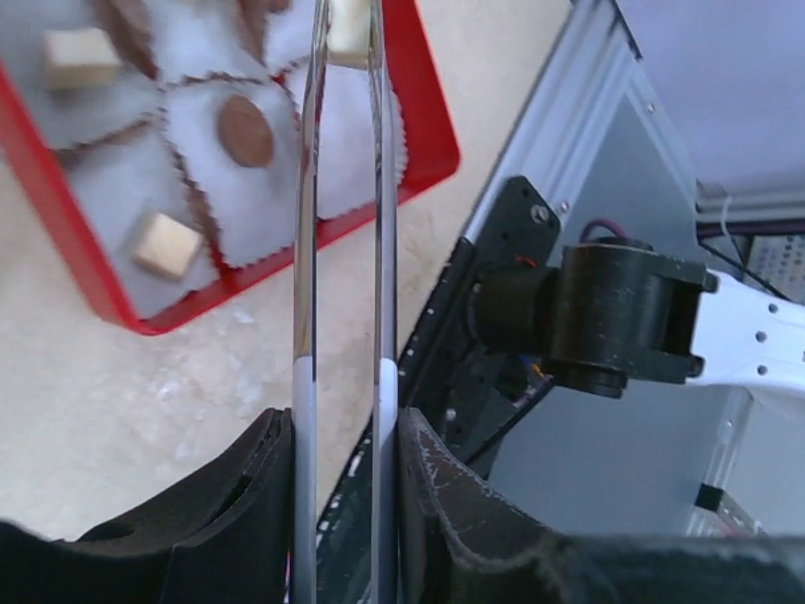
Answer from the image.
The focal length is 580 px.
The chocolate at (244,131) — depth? 29.0 cm
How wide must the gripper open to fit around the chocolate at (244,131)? 2.6 cm
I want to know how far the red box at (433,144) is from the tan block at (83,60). 18.2 cm
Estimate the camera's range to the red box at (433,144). 33.2 cm
